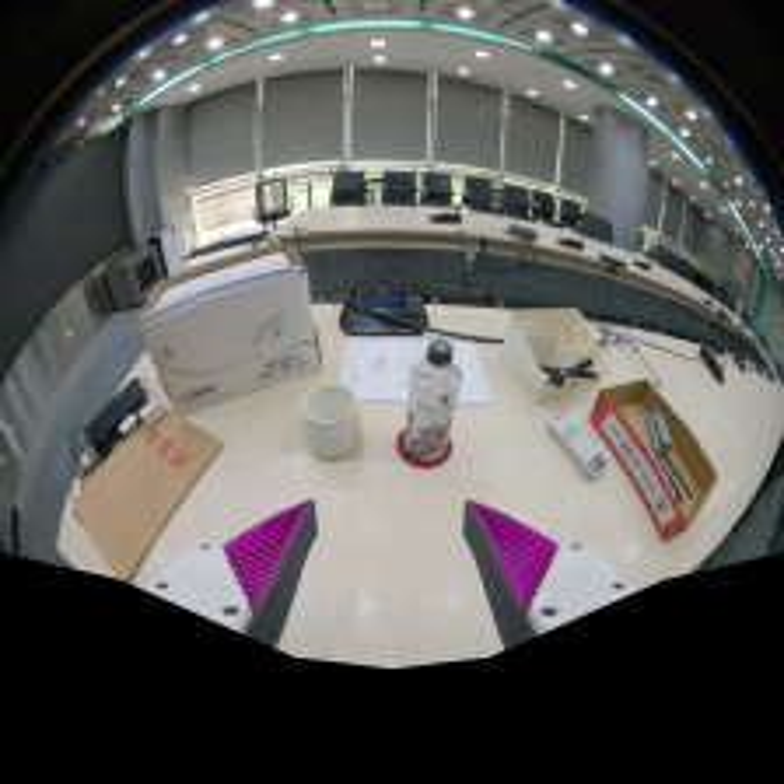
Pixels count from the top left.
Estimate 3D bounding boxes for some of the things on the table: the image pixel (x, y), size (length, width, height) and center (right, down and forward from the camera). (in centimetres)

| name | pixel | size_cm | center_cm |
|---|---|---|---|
| white remote control | [586, 456] | [13.8, 4.6, 2.6] | [32.5, 9.9, 46.9] |
| white mug | [330, 411] | [9.2, 8.6, 8.5] | [-9.3, 4.9, 46.4] |

